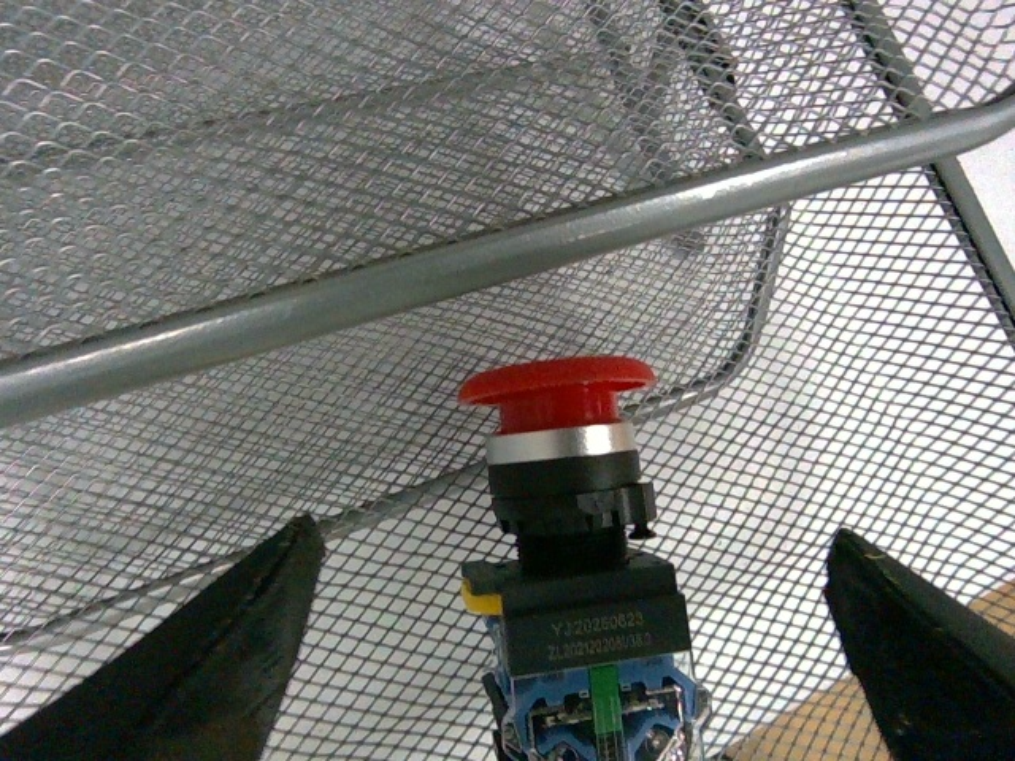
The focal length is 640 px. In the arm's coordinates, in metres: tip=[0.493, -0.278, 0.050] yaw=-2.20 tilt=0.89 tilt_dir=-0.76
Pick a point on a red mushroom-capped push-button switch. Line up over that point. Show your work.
Red mushroom-capped push-button switch: pixel (571, 478)
Where the gripper would land: (543, 533)
Gap right in the image ≈ 0.004 m
Gap up in the image ≈ 0.009 m
Image right, in the arm's axes = (cos(yaw), sin(yaw)) = (cos(-2.20), sin(-2.20)) = (-0.589, -0.808)
Image up, in the arm's axes = (-sin(yaw), cos(yaw)) = (0.808, -0.589)
Move = gap right · image right + gap up · image up = 0.004 · (-0.589, -0.808) + 0.009 · (0.808, -0.589) = (0.005, -0.009) m
Target = tip + move = (0.493, -0.278) + (0.005, -0.009) = (0.498, -0.287) m
Length of the move = √(0.005² + (-0.009)²) = 0.010 m
Lined up already (within 0.02 m)? 0.010 < 0.02, so yes
